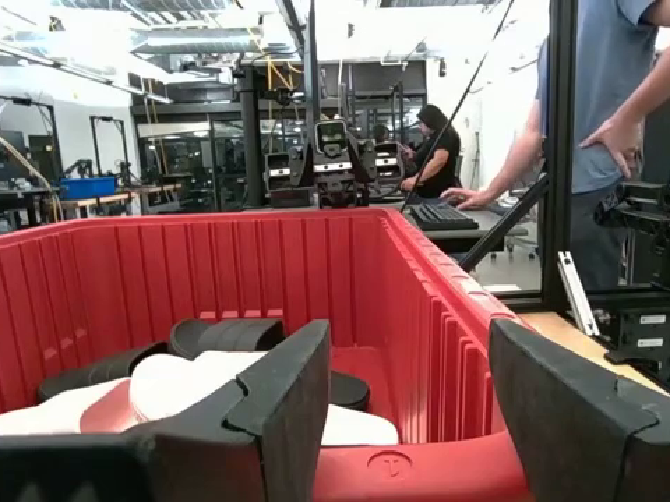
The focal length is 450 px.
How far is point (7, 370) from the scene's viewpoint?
487 mm

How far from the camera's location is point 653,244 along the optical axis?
31.21 inches

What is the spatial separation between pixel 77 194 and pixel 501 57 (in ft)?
17.35

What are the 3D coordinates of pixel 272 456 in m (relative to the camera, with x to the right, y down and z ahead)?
(-0.009, 0.029, 0.065)

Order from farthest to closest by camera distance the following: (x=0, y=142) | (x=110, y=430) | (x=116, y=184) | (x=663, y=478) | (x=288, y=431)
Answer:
1. (x=116, y=184)
2. (x=0, y=142)
3. (x=110, y=430)
4. (x=288, y=431)
5. (x=663, y=478)

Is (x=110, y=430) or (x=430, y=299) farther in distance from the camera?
(x=110, y=430)

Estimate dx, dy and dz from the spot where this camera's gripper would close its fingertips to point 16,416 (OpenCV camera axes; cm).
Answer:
(-31.5, 13.5, 32.9)

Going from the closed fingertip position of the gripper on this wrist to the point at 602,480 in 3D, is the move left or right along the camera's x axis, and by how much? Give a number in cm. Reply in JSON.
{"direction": "right", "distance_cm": 2.0}

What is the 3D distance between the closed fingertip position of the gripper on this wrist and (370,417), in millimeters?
313

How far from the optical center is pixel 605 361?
0.57 meters

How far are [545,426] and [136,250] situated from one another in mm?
650

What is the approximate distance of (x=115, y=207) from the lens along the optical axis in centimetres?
566.3

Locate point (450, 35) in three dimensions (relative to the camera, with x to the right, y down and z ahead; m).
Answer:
(1.461, -2.730, 5.638)

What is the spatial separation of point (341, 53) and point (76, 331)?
5.87 m

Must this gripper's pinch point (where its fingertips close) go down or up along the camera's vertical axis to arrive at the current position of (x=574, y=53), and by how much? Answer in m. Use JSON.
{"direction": "up", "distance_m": 0.341}

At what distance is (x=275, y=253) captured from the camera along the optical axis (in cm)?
64.0

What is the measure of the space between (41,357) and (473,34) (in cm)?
619.4

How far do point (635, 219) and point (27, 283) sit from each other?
93.7 cm

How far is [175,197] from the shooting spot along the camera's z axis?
257.64 inches

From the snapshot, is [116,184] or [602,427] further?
[116,184]

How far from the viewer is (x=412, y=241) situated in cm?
38.2

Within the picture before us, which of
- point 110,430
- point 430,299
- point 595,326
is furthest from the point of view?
point 595,326

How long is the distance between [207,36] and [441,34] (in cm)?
303.6

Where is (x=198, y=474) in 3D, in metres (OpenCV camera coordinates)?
(-0.013, 0.022, 0.044)

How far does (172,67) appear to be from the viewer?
6.37 meters

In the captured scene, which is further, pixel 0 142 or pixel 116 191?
pixel 116 191

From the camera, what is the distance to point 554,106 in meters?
0.73
